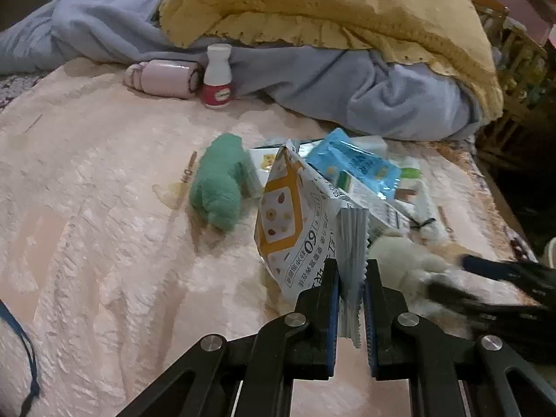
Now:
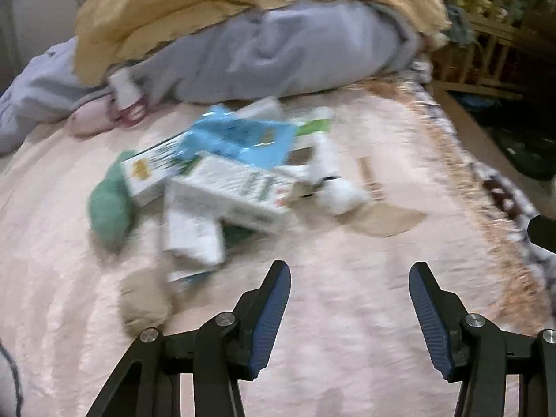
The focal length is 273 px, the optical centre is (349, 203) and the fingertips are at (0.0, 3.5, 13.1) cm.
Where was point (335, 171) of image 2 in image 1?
[434, 215]
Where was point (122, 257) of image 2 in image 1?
[227, 243]
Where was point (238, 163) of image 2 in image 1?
[372, 190]
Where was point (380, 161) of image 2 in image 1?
[452, 212]
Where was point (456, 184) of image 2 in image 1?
[495, 239]
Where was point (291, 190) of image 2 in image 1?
[408, 223]
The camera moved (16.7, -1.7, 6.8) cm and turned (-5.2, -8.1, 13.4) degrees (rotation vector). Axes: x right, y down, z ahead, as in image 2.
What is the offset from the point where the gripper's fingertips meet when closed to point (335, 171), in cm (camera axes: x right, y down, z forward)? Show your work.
In image 1: (434, 215)
Lens distortion: small
Corrected for the turn = (434, 215) rotated by (5.2, 8.1, -13.4) degrees = (476, 164)
Parallax in x = 476 - 335 = 141 px
Pixels from centre = 476 - 349 = 127 px
Depth = (focal length * move right - pixels from centre * move ahead) / parallax = (273 * 16.7 - 127 * 6.8) / 141 = (4559.1 - 863.6) / 141 = 3695.5 / 141 = 26.2 cm
Right of the camera = (x - centre x) * depth / focal length = (335 - 349) * 26.2 / 273 = -1.3 cm
Down from the camera = (y - centre y) * depth / focal length = (171 - 203) * 26.2 / 273 = -3.1 cm
Offset = (right, down, depth) - fingertips = (-1.3, -3.1, 26.2) - (0.0, 3.5, 13.1) = (-1.3, -6.6, 13.1) cm
Between the fingers? no
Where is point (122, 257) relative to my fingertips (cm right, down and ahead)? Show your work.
In image 1: (227, 243)
Lens distortion: too large to triangulate
Depth by eye ~ 21.2 cm
Right of the camera ~ -24.4 cm
Down from the camera ~ 5.8 cm
Offset = (right, down, depth) - fingertips = (-24.4, 5.8, 21.2) - (0.0, 3.5, 13.1) = (-24.4, 2.3, 8.1) cm
Between the fingers? no
